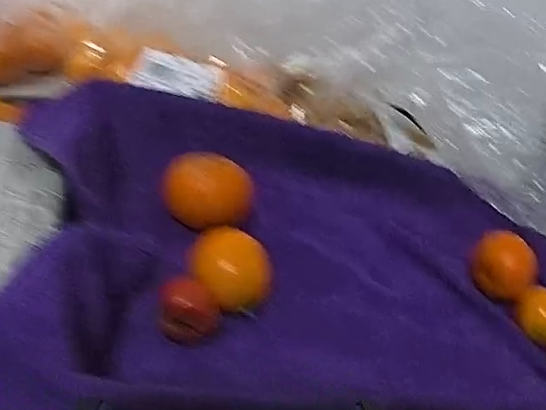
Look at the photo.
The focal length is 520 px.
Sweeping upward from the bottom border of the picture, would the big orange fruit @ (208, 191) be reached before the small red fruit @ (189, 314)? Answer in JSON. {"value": "no"}
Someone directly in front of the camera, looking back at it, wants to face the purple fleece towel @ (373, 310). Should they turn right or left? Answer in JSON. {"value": "left"}
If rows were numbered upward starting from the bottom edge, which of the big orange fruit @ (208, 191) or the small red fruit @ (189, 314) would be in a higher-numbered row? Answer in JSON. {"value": "the big orange fruit"}
